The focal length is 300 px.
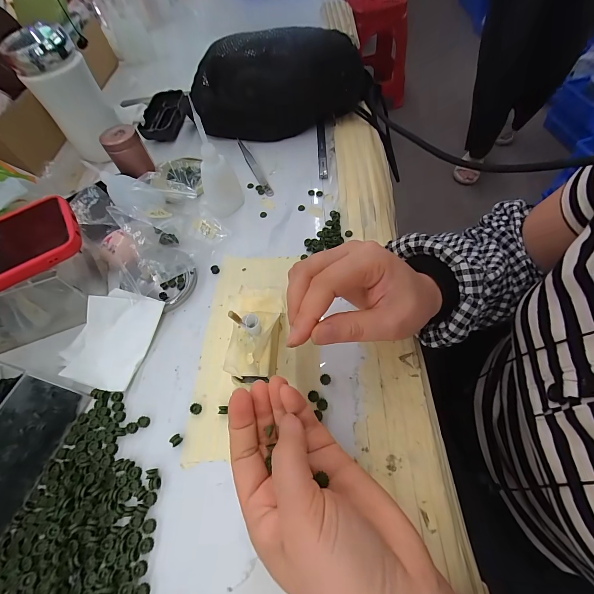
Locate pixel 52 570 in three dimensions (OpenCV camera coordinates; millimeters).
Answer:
(-160, 179, 194)

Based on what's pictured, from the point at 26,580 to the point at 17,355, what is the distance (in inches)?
7.37

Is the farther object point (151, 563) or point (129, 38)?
point (129, 38)

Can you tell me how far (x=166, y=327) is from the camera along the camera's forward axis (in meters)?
0.294

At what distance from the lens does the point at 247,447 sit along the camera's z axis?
185 mm

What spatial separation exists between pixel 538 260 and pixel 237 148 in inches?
15.91

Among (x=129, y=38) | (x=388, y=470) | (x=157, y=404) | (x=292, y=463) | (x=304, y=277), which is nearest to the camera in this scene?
(x=292, y=463)

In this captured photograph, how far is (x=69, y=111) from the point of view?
0.393m

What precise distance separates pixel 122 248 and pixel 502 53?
4.332 ft

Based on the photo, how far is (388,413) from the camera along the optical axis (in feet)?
0.780

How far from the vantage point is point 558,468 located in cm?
19.5

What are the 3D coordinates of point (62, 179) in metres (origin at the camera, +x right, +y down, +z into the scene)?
(-0.344, -0.173, 0.437)

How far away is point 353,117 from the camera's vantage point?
17.15 inches

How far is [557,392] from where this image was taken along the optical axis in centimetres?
20.4

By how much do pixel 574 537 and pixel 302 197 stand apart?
368 mm

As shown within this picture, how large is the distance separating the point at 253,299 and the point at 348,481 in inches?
6.16

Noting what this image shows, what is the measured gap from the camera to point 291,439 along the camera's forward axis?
0.162 m

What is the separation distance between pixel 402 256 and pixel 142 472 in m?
0.283

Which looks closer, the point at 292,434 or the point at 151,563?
the point at 292,434

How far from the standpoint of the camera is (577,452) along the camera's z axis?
0.185 metres

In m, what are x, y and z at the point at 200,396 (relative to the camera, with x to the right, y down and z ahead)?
(-0.084, 0.086, 0.258)

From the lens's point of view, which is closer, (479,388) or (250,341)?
(250,341)

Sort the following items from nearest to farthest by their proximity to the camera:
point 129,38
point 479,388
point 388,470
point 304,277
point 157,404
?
point 304,277, point 388,470, point 157,404, point 479,388, point 129,38
